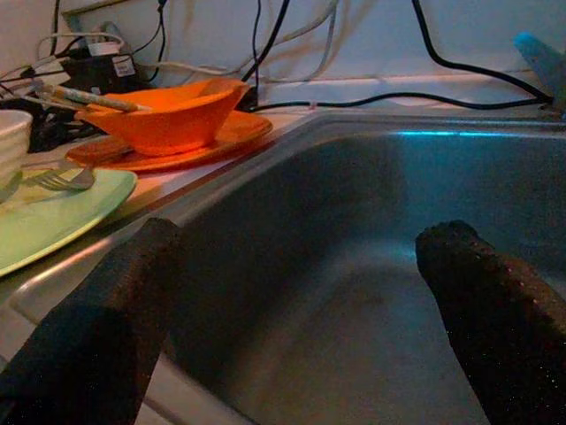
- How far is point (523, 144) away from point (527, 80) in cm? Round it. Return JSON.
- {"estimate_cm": 9}
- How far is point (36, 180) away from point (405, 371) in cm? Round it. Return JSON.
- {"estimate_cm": 39}
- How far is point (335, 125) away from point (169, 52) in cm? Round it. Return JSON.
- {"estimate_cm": 39}
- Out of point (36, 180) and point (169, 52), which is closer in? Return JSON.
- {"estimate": "point (36, 180)"}
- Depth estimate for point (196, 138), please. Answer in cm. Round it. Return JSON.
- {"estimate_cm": 38}
